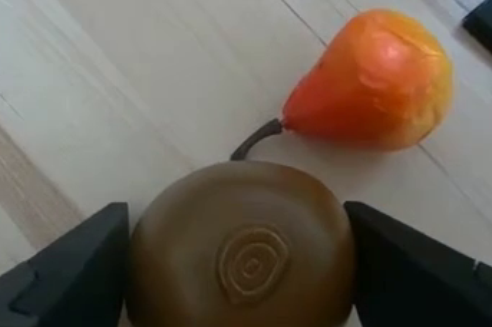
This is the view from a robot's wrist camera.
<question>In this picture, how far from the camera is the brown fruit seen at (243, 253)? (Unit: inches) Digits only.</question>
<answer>3.3</answer>
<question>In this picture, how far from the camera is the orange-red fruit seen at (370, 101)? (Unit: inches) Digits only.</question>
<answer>3.7</answer>
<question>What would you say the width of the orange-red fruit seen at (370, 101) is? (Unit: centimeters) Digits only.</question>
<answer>2.8</answer>
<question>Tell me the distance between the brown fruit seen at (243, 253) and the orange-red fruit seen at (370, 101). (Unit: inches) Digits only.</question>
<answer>1.6</answer>
